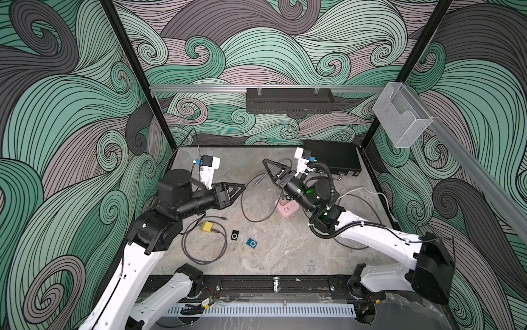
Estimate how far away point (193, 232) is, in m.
0.890
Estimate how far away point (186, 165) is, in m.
1.149
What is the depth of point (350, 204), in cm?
98.9
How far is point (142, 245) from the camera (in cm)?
39.9
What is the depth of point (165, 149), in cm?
118.9
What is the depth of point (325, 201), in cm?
51.7
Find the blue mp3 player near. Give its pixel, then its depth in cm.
(251, 243), 85.2 cm
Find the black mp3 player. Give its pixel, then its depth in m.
(234, 235), 0.873 m
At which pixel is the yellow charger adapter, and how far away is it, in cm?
(205, 225), 89.4 cm
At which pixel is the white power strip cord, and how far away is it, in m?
(356, 189), 0.968 m
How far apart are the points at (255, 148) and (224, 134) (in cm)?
21.2
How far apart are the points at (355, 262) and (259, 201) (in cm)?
48.0
